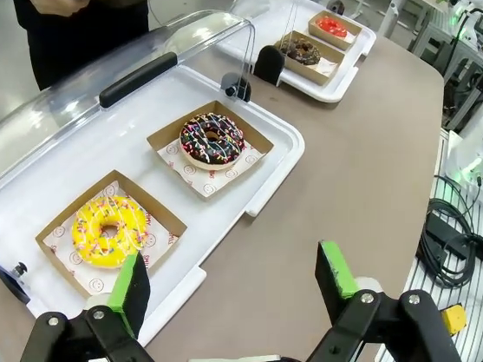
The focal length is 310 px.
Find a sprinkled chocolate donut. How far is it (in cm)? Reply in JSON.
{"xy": [212, 140], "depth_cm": 46.5}
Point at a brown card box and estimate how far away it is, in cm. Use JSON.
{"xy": [153, 207], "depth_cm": 38.8}
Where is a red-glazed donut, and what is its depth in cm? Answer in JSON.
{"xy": [329, 25], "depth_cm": 76.2}
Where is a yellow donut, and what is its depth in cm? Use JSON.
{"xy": [98, 249], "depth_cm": 33.0}
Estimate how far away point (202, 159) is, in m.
0.43
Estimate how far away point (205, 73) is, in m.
0.58
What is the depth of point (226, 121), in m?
0.47
